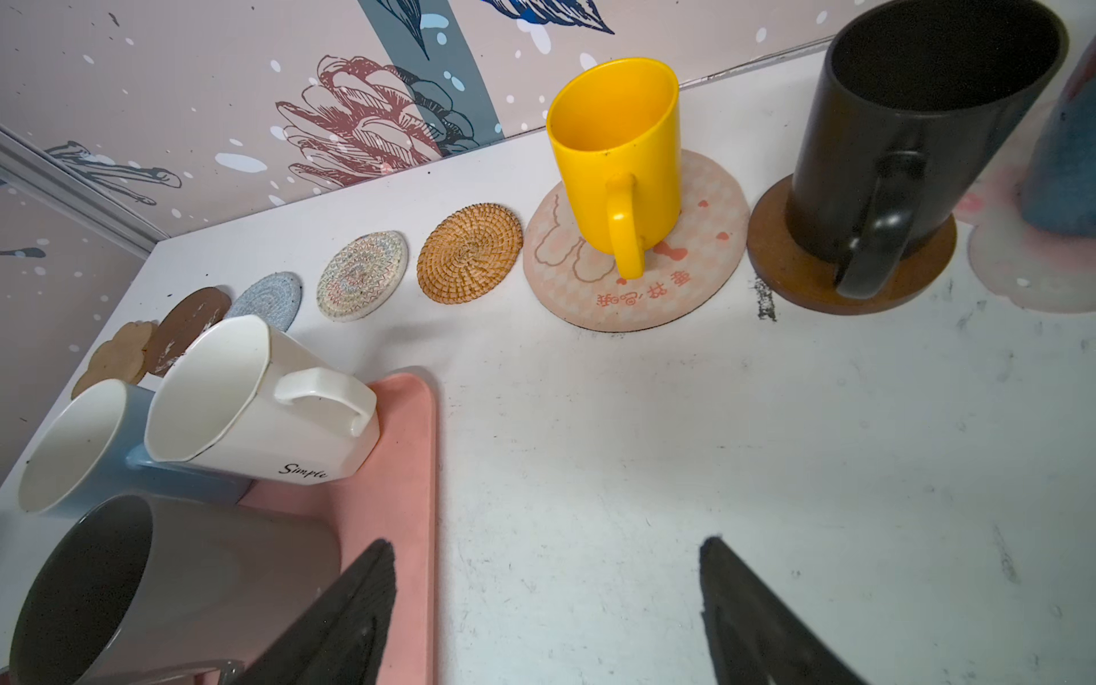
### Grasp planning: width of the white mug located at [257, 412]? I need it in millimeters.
That'd be about 81 millimeters.

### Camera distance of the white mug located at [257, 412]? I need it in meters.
It's roughly 0.202 meters from the lens.

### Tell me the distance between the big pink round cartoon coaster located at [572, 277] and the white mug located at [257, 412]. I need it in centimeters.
21.9 centimeters

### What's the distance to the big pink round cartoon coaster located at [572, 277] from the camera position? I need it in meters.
It's roughly 0.309 meters from the lens.

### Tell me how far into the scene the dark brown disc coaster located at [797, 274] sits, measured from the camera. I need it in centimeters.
24.4 centimeters.

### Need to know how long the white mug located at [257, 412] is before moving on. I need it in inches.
5.1 inches or so.

